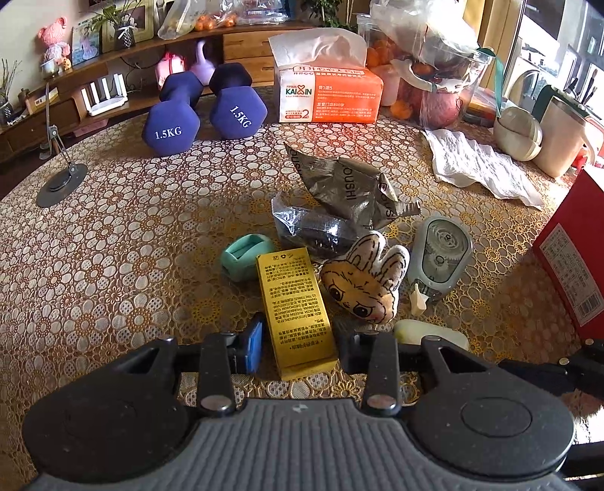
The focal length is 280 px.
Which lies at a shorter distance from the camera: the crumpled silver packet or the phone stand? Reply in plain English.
The crumpled silver packet and the phone stand differ in depth, and the closer of them is the crumpled silver packet.

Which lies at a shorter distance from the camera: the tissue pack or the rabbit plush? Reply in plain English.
The tissue pack and the rabbit plush differ in depth, and the closer of them is the rabbit plush.

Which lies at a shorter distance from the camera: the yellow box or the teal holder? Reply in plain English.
The yellow box and the teal holder differ in depth, and the closer of them is the yellow box.

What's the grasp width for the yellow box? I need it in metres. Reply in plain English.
Measured across, the yellow box comes to 0.029 meters.

